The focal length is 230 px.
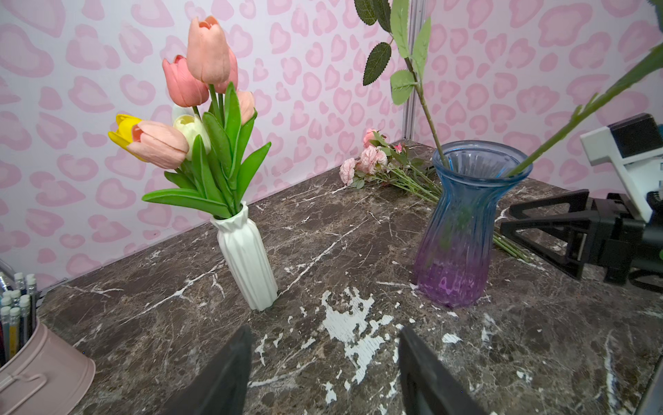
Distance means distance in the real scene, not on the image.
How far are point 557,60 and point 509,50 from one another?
10.7cm

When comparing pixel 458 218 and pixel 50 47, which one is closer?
pixel 458 218

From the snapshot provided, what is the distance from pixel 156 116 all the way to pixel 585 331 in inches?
33.11

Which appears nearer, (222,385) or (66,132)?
(222,385)

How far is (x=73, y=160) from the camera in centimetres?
47.7

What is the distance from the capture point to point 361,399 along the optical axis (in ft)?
0.949

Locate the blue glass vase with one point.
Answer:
[463, 230]

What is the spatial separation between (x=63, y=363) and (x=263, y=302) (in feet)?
0.877

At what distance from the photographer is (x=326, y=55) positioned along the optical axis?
2.202 feet

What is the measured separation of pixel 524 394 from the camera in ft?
0.900

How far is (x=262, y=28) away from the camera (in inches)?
22.22

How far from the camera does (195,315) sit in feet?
1.351

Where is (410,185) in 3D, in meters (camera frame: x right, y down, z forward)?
(0.225, -0.053, 0.605)

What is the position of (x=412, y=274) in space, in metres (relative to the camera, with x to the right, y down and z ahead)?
(0.162, 0.115, 0.424)

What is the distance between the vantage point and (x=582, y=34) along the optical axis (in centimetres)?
49.6

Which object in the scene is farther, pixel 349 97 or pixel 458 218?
pixel 349 97

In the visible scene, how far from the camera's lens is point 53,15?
397 millimetres

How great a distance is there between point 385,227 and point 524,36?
22.18 inches
